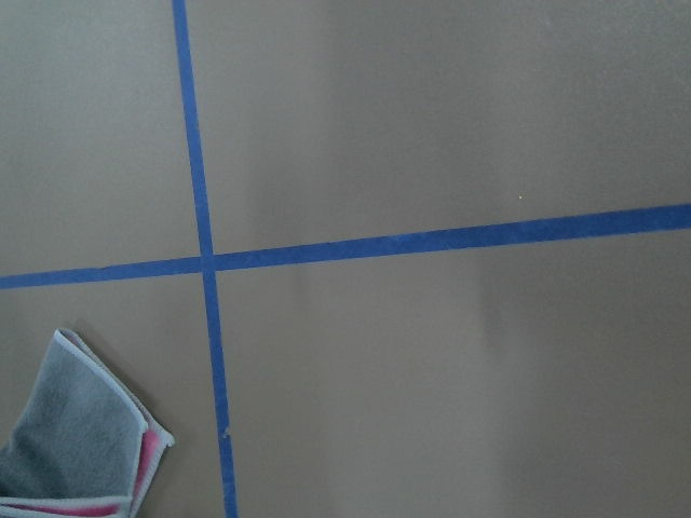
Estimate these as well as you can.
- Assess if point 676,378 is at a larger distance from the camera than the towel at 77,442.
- Nope.
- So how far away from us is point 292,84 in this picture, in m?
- Approximately 0.278 m.
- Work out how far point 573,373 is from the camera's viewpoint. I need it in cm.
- Roughly 22.5 cm.
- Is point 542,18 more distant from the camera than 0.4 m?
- Nope.
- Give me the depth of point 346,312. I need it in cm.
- Estimated at 27.2 cm.
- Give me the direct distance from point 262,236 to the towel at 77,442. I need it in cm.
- Roughly 22.0 cm.
